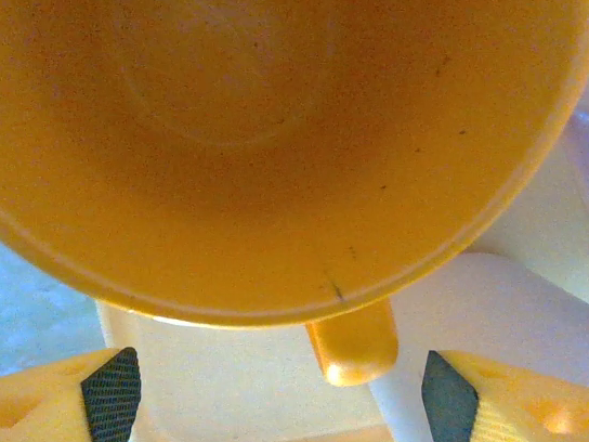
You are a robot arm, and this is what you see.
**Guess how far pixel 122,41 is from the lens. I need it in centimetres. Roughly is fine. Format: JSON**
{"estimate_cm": 12}

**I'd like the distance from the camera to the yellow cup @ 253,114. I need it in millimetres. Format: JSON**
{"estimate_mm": 132}

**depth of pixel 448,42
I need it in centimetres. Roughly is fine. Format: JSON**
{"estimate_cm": 8}

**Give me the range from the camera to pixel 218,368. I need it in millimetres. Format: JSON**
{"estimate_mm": 173}

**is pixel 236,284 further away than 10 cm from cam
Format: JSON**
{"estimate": false}

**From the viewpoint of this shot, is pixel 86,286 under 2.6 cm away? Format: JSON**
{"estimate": false}

